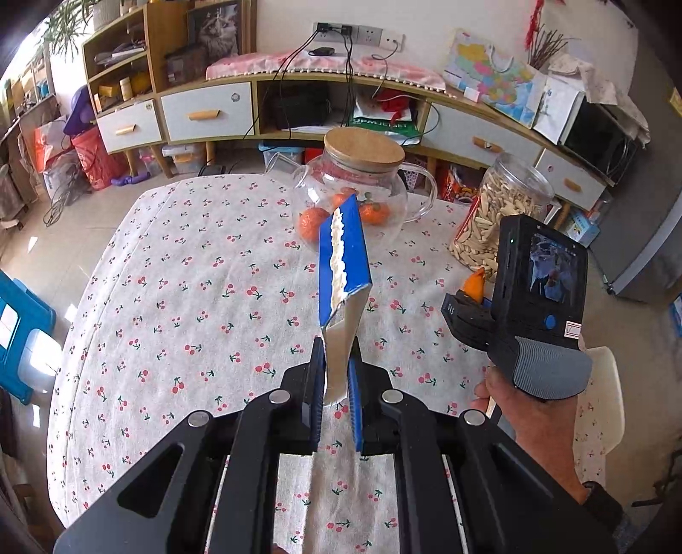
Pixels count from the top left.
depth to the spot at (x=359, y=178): 23.8 cm
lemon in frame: no
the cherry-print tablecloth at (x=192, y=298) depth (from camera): 26.1 cm
